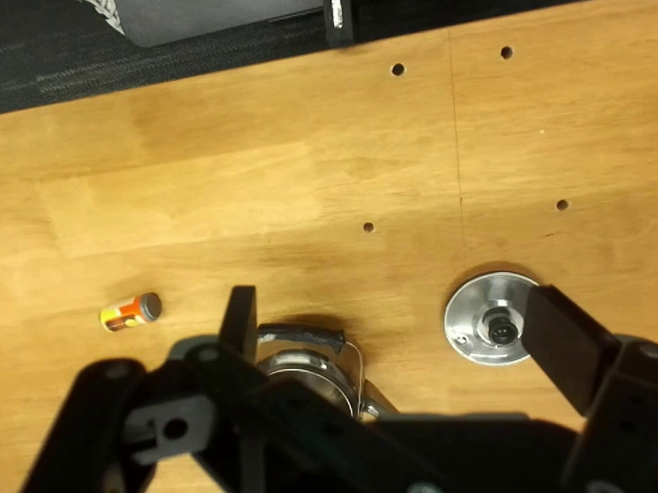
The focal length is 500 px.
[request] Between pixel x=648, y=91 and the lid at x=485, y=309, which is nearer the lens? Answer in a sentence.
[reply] Between the lid at x=485, y=309 and pixel x=648, y=91, the one more in the foreground is pixel x=648, y=91.
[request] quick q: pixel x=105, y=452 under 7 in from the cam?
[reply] yes
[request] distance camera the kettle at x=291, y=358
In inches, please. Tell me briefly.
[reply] The scene depth at the kettle at x=291, y=358 is 17.1 in.
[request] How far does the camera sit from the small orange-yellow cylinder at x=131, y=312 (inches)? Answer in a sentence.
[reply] The camera is separated from the small orange-yellow cylinder at x=131, y=312 by 18.8 in.
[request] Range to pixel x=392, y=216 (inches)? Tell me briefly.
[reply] The range from the camera to pixel x=392, y=216 is 17.5 in.
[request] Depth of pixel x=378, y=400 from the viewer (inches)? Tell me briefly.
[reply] The camera is separated from pixel x=378, y=400 by 18.0 in.
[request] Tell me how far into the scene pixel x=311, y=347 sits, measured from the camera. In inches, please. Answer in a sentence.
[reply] Seen from the camera, pixel x=311, y=347 lies at a depth of 17.4 in.
